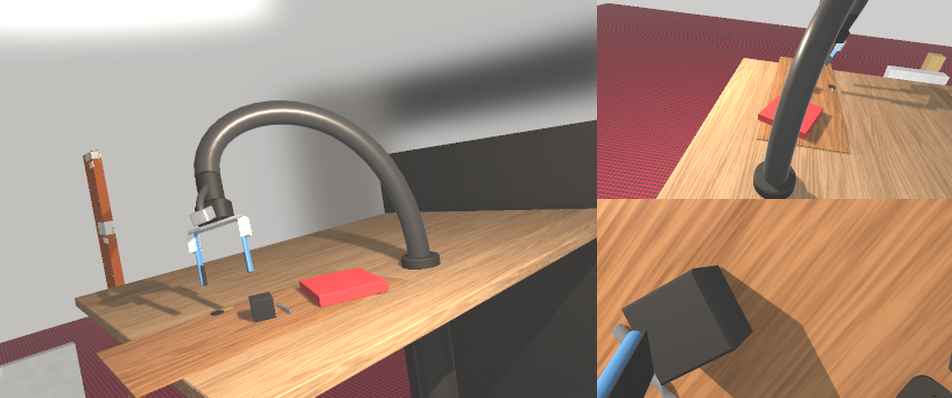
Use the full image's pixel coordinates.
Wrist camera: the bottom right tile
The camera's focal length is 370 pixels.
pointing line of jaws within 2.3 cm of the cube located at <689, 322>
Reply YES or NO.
NO

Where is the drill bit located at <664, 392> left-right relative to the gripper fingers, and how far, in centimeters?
6.7 cm to the left, roughly.

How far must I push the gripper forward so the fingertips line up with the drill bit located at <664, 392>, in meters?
I'd say 0.070 m.

